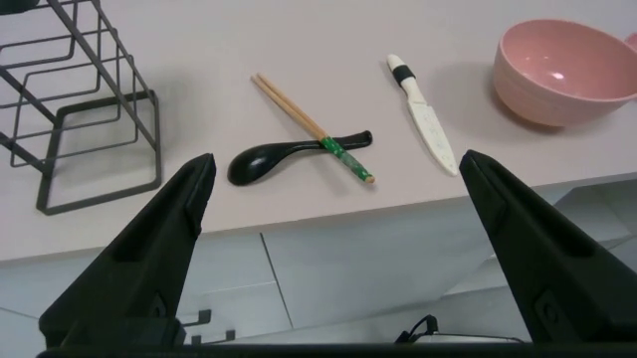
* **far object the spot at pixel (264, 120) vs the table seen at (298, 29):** The table seen at (298, 29).
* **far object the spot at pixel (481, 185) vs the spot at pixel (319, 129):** The spot at pixel (319, 129).
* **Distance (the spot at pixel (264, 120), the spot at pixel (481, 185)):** 32.2 centimeters.
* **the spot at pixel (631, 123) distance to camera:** 39.6 centimeters.
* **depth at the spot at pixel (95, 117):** 41.4 centimeters.
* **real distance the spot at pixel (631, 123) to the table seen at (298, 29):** 46.7 centimeters.
